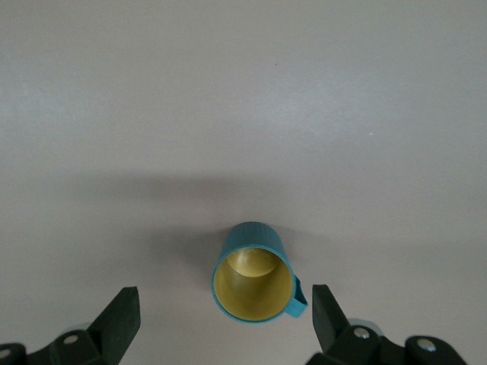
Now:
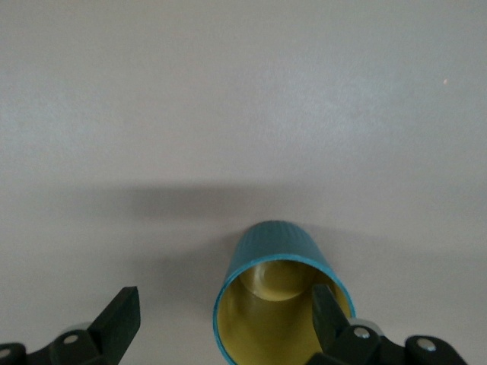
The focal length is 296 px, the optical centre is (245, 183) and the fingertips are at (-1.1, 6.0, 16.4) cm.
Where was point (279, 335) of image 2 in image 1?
[252, 296]
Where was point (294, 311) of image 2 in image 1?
[263, 284]
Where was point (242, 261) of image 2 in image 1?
[230, 247]
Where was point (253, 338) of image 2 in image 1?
[234, 297]
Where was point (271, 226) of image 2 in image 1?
[250, 225]
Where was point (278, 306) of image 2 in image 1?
[252, 280]
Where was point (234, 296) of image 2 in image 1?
[223, 270]
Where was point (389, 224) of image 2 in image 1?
[332, 227]
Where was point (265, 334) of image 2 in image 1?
[242, 296]
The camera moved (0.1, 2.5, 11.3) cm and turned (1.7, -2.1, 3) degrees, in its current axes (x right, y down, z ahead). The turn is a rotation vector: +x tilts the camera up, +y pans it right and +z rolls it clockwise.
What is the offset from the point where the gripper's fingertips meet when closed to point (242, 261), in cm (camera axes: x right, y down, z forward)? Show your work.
Same point in image 1: (230, 247)
Lens distortion: small
Corrected for the turn = (230, 247) rotated by (-1.7, 2.1, -3) degrees = (244, 257)
Disparity in y = 257 - 261 = -4 px, too small to triangulate
Estimated depth: about 17.4 cm
Right of the camera = (x - centre x) * depth / focal length = (242 - 245) * 17.4 / 296 = -0.2 cm
Down from the camera = (y - centre y) * depth / focal length = (261 - 183) * 17.4 / 296 = 4.6 cm
From the fingertips = (right, down, depth) - fingertips = (-0.2, 4.6, 17.4) - (-1.1, 6.0, 16.4) = (0.9, -1.4, 1.0) cm
Would the fingertips close on that exact spot? maybe
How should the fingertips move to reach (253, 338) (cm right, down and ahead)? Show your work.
Same point in image 1: (234, 297)
Lens distortion: small
Corrected for the turn = (234, 297) rotated by (-1.7, 2.1, -3) degrees = (251, 307)
Disparity in y = 307 - 338 = -31 px
Pixels from centre = 307 - 183 = 124 px
Depth = (focal length * move down - pixels from centre * move ahead) / disparity = (296 * 2.5 - 124 * 11.3) / (-31) = (740 - 1401.2) / (-31) = -661.2 / (-31) = 21.3 cm
Right of the camera = (x - centre x) * depth / focal length = (253 - 245) * 21.3 / 296 = 0.6 cm
Down from the camera = (y - centre y) * depth / focal length = (338 - 183) * 21.3 / 296 = 11.2 cm
From the fingertips = (right, down, depth) - fingertips = (0.6, 11.2, 21.3) - (-1.1, 6.0, 16.4) = (1.7, 5.2, 4.9) cm
Would the fingertips close on that exact spot? no
